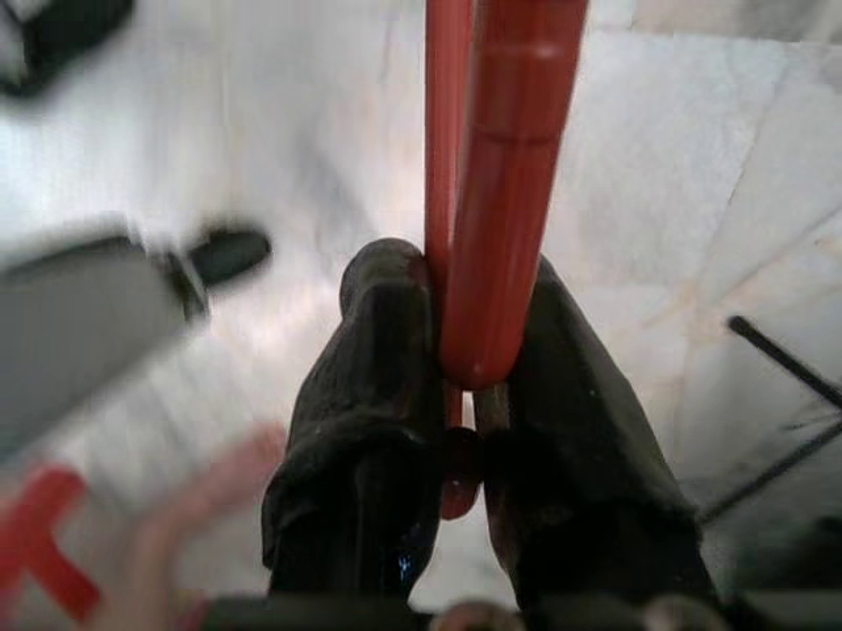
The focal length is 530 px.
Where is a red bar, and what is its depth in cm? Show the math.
Position in the image: (524, 59)
Edges: (462, 185), (549, 197)
Apparent size = √((549 − 462)² + (197 − 185)²) = 88 px
Real size ≈ 1.0 cm
Depth = focal length × real size ÷ apparent size = 530 × 1.0 ÷ 88 = 6.0 cm
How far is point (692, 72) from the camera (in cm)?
66.7
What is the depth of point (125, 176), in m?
0.60
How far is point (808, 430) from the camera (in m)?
0.87
